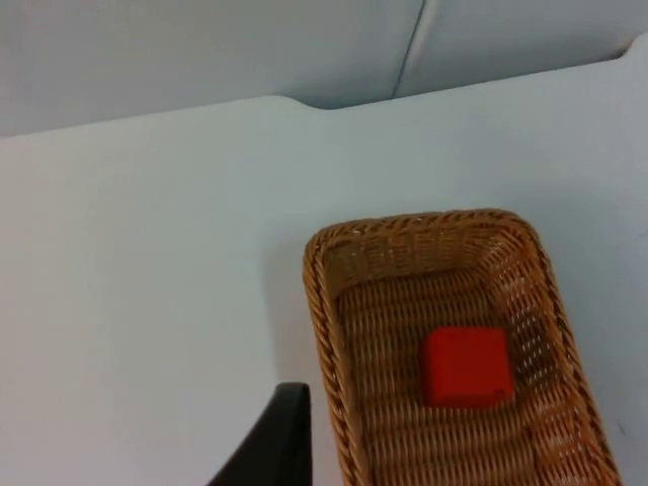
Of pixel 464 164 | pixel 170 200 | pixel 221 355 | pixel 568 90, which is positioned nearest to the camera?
pixel 221 355

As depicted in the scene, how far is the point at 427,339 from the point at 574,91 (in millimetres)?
354

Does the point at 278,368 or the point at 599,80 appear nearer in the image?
the point at 278,368

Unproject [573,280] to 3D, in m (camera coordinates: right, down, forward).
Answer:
(0.214, 0.023, 0.546)

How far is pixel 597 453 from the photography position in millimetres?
421

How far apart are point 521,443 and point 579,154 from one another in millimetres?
297

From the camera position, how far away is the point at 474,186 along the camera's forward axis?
0.577 m

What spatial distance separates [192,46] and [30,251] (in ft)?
0.683

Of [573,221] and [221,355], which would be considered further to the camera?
[573,221]

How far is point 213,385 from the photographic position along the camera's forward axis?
46.7 centimetres

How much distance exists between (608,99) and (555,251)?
200mm

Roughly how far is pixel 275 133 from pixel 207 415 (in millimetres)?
262

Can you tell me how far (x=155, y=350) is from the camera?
47.2 centimetres

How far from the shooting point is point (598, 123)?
2.069ft

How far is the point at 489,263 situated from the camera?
0.509m

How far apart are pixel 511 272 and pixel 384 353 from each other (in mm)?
121

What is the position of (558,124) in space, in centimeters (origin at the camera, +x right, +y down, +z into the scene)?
(22.9, -13.0, 62.3)

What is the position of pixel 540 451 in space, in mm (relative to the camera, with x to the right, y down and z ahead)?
(155, 144, 457)

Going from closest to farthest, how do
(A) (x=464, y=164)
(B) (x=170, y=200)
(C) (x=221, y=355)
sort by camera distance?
(C) (x=221, y=355) → (B) (x=170, y=200) → (A) (x=464, y=164)

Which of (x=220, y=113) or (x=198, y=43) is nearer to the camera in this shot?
(x=198, y=43)

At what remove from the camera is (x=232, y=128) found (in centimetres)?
57.0

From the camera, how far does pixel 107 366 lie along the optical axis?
0.463 metres

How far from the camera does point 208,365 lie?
1.550 feet
